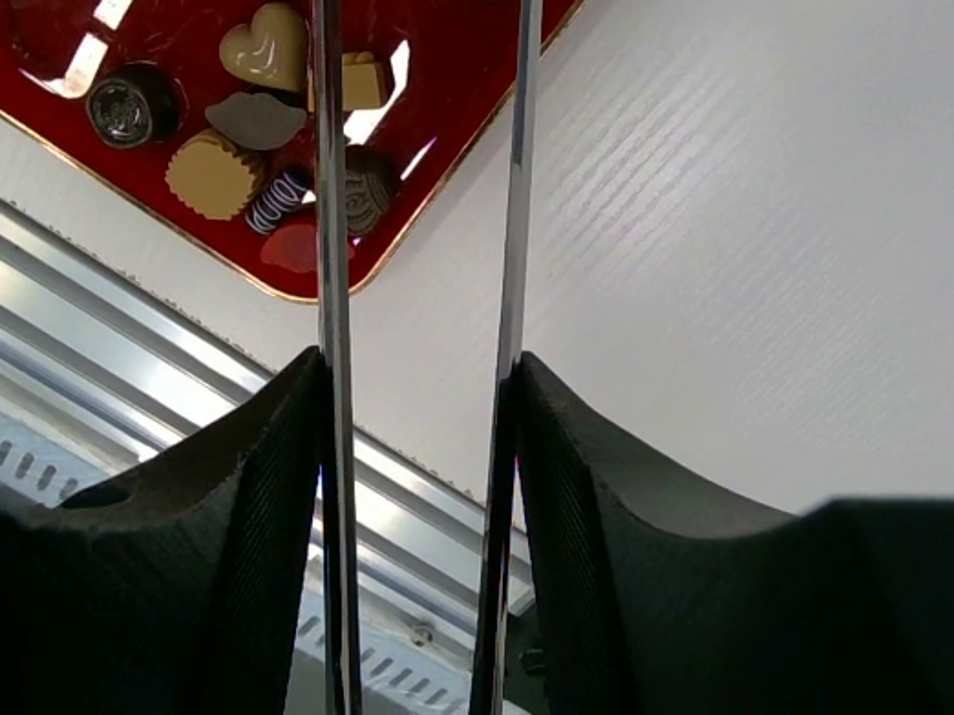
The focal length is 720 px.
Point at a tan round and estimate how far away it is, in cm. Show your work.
Pixel: (216, 176)
Opposite edges: (179, 152), (251, 199)
Apparent span = sqrt((251 - 179)**2 + (199 - 152)**2) = 86 px
Real span ~ 2.8 cm
Distance from the camera = focal length * real span / apparent span = 720 * 2.8 / 86 = 23.4 cm
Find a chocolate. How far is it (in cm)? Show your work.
Pixel: (130, 106)
Opposite edges: (88, 116), (175, 95)
Apparent span = sqrt((175 - 88)**2 + (116 - 95)**2) = 89 px
Real span ~ 2.9 cm
Distance from the camera = focal length * real span / apparent span = 720 * 2.9 / 89 = 23.5 cm
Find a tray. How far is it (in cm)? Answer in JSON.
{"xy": [24, 39], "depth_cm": 24.1}
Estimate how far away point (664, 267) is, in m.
0.261
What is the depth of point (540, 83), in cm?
23.7
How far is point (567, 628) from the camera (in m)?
0.082
